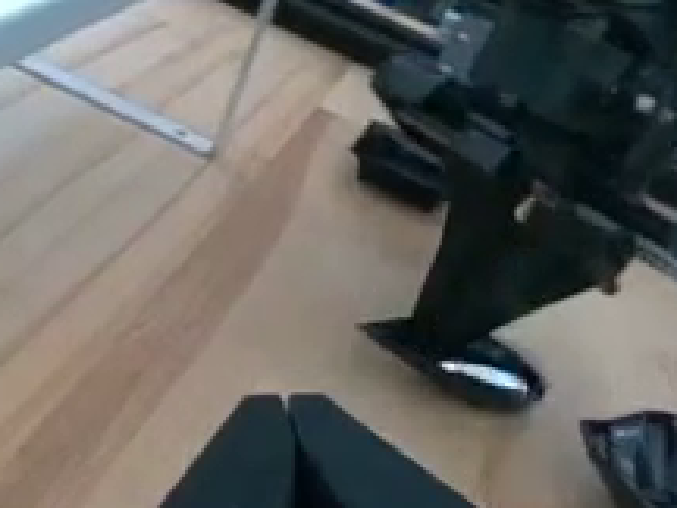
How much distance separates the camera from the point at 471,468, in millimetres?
384
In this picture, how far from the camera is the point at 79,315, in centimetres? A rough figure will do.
37
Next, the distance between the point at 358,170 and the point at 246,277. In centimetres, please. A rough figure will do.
16
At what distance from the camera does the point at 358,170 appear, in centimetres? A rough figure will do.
58
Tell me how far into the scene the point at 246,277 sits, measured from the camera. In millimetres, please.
436
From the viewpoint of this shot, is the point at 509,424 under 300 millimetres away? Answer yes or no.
No
